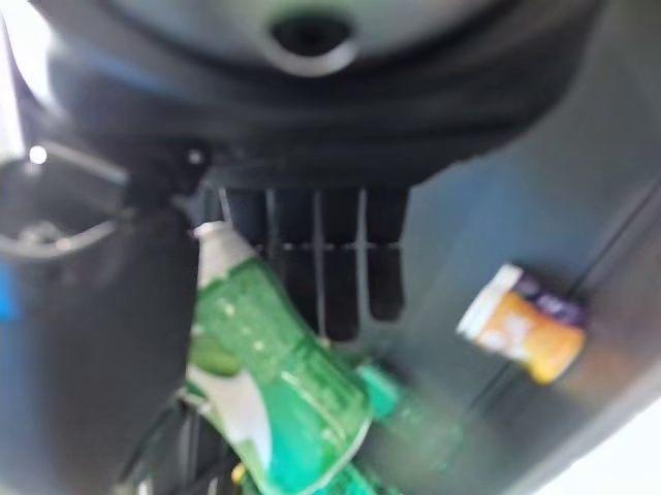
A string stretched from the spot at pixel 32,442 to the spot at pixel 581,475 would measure 21 cm.
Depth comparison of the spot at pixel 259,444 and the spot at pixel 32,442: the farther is the spot at pixel 259,444.
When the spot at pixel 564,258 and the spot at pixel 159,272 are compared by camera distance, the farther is the spot at pixel 564,258.
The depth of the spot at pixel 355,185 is 8 cm.
